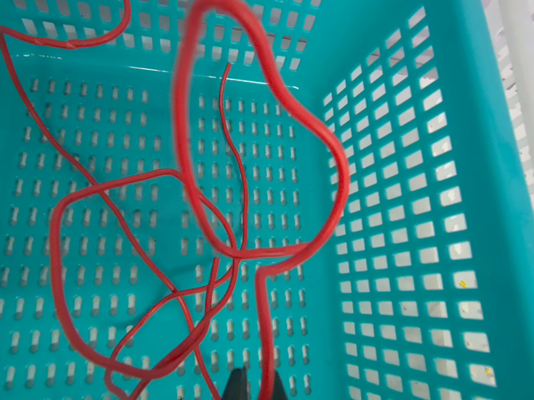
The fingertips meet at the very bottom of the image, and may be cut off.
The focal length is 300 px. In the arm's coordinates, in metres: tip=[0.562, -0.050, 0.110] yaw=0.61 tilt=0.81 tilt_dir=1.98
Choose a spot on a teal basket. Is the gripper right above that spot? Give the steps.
Teal basket: pixel (488, 182)
Where the gripper would land: (254, 390)
Error right in the picture ≈ 0.083 m
Error up in the picture ≈ 0.063 m
Picture right, in the arm's axes = (cos(yaw), sin(yaw)) = (cos(0.61), sin(0.61)) = (0.820, 0.573)
Picture up, in the arm's axes = (-sin(yaw), cos(yaw)) = (-0.573, 0.820)
Move = error right × picture right + error up × picture up = 0.083 × (0.820, 0.573) + 0.063 × (-0.573, 0.820) = (0.032, 0.099) m
Goal = tip + move = (0.562, -0.050) + (0.032, 0.099) = (0.594, 0.049) m
Length of the move = √(0.032² + 0.099²) = 0.104 m
Lined up (within 0.02 m)? 0.104 ≥ 0.02, so no
